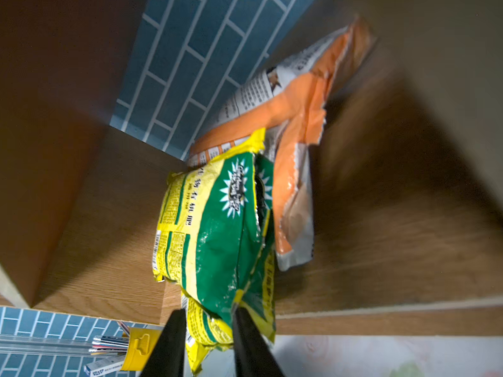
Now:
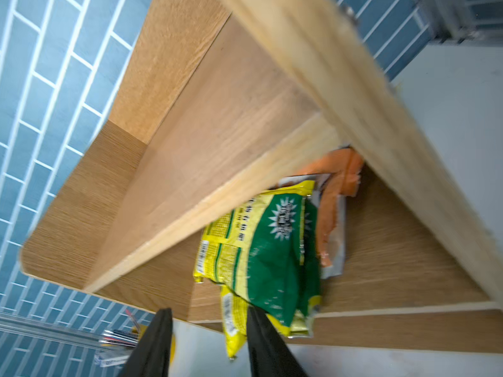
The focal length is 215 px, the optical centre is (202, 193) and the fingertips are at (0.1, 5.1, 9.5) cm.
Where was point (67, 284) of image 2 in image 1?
out of view
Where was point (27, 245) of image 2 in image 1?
out of view
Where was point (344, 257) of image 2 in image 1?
[313, 236]
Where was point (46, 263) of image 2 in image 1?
out of view
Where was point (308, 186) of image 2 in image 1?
[260, 138]
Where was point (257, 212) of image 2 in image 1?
[206, 185]
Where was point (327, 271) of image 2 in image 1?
[286, 259]
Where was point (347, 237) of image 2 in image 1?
[314, 207]
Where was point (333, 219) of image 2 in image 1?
[292, 181]
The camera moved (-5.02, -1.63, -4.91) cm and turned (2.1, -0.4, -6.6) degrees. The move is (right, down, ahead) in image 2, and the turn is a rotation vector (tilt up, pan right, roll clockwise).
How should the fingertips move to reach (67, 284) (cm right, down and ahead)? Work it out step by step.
Match in image 1: out of view, so can't triangulate
Depth by eye ≈ 25.3 cm
Right of the camera ≈ -16.0 cm
Down from the camera ≈ 10.1 cm
Offset = (right, down, depth) − fingertips = (-16.0, 10.1, 25.3) − (0.1, 5.1, 9.5) = (-16.1, 5.0, 15.8) cm
Would closing now pinch that exact spot? no
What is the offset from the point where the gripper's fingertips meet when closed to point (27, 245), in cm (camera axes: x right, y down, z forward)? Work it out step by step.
Match in image 1: out of view, so can't triangulate
Depth by eye ≈ 24.6 cm
Right of the camera ≈ -20.2 cm
Down from the camera ≈ 5.6 cm
Offset = (right, down, depth) − fingertips = (-20.2, 5.6, 24.6) − (0.1, 5.1, 9.5) = (-20.3, 0.5, 15.1) cm
Would closing now pinch that exact spot? no
